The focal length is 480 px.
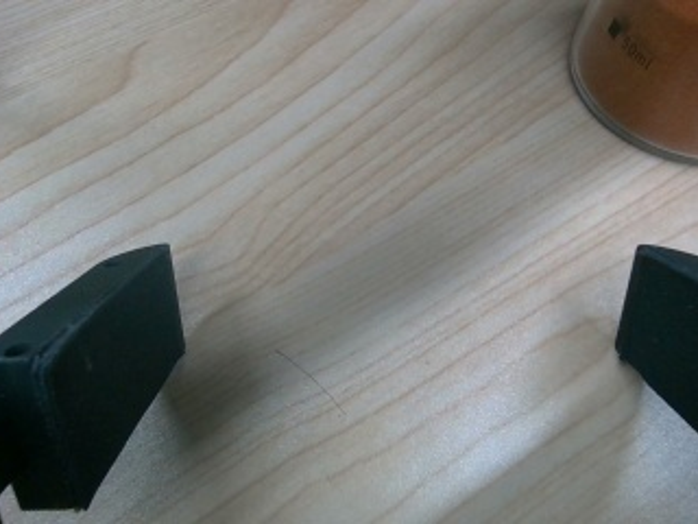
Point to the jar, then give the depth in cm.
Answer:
(696,77), 11.1 cm

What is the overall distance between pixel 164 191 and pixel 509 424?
0.343 ft

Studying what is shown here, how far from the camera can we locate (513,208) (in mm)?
126

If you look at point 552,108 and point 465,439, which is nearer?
point 465,439

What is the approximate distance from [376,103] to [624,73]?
6.8 centimetres

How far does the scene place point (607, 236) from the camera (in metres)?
0.12

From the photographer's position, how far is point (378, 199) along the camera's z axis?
128 millimetres

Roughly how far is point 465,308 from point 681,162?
7.9 cm

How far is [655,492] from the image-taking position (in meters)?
0.10

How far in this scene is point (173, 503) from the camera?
0.328ft

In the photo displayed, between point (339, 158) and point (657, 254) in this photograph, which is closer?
point (657, 254)

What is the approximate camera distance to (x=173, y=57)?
0.15 m

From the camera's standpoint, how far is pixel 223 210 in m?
0.13

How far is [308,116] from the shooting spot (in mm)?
139

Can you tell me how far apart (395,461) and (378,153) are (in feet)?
0.26

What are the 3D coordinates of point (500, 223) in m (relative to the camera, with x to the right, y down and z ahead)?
(0.040, -0.010, 0.124)

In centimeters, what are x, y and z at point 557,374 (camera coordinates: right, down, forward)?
(4.8, 2.6, 10.8)
